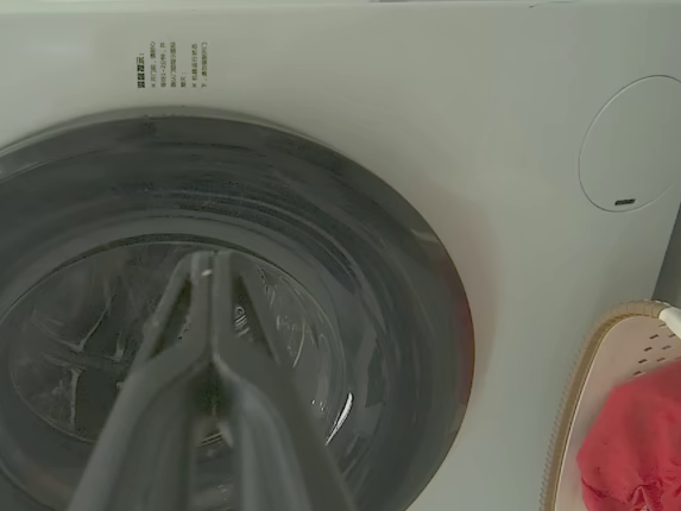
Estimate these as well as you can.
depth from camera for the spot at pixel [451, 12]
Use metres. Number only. 0.453
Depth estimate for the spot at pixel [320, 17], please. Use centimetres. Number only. 42.6
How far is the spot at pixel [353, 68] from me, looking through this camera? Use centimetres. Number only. 44.4
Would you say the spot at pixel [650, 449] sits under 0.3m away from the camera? No
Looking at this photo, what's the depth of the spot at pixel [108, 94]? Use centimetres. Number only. 39.7
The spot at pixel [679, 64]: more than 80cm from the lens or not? No
